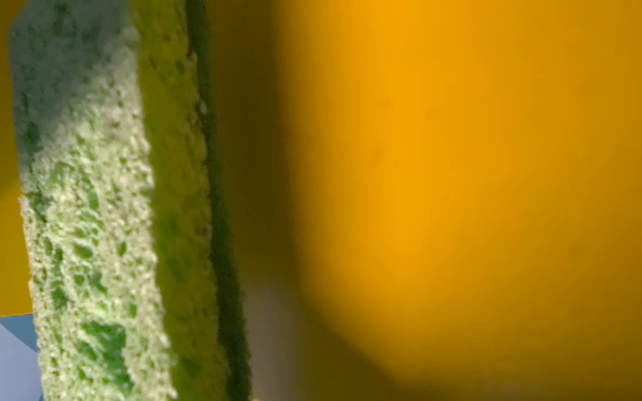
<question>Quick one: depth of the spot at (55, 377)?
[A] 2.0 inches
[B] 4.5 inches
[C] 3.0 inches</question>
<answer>[B] 4.5 inches</answer>
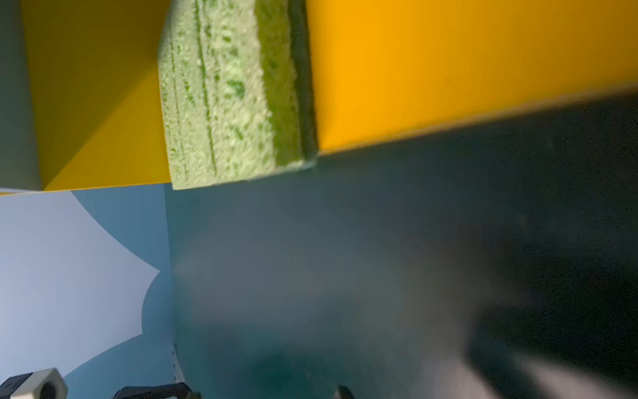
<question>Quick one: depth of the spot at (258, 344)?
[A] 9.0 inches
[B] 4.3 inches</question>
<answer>[A] 9.0 inches</answer>
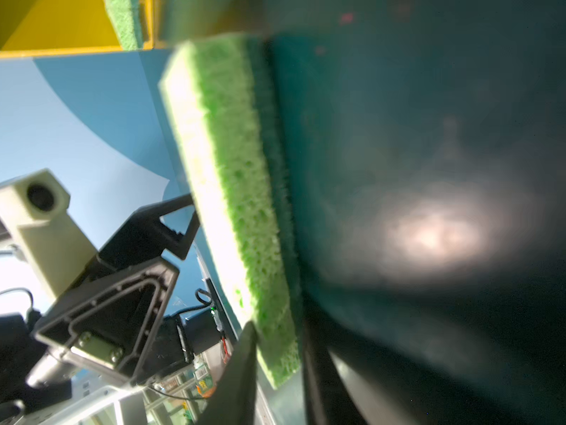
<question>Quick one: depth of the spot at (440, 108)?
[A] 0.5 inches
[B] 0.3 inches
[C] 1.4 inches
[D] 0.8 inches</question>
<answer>[C] 1.4 inches</answer>
